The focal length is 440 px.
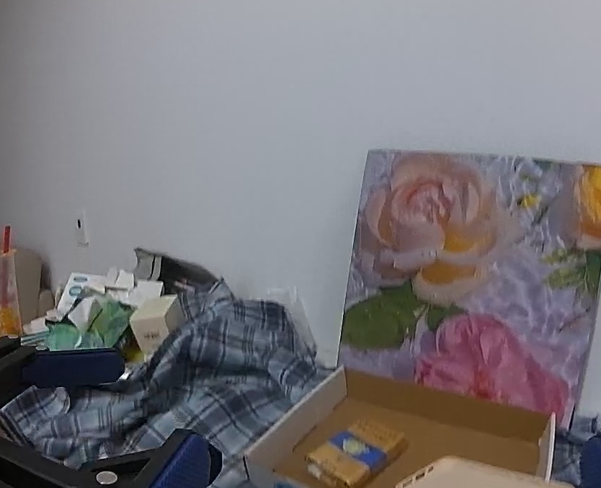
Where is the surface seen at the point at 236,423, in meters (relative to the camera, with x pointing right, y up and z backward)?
(-0.074, -0.186, -0.443)

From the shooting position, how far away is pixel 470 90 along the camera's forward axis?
46.7cm

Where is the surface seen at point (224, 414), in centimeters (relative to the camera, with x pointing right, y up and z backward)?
(-8.6, -17.6, -44.3)

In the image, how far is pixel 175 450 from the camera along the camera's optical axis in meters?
0.10

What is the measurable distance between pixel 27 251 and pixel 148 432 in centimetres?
115.7

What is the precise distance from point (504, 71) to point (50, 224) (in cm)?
129.7

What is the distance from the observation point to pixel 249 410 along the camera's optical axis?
1.517 ft

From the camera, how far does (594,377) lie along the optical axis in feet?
1.36

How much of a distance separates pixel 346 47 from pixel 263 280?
0.37 meters

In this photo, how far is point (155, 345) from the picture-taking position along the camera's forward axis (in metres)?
0.58

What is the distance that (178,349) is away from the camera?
0.51 meters

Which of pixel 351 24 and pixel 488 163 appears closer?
pixel 488 163

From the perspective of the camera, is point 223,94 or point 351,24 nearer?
point 351,24

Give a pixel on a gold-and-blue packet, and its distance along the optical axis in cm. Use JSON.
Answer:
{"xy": [357, 452], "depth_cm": 36.5}

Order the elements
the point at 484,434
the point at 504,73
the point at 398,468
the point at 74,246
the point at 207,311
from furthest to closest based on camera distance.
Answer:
the point at 74,246, the point at 207,311, the point at 504,73, the point at 484,434, the point at 398,468

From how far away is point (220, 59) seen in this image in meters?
0.70

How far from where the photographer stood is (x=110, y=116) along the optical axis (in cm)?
93.3

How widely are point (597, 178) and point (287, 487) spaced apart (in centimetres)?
41.2

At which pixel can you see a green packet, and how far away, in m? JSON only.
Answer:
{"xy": [105, 313], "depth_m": 0.557}
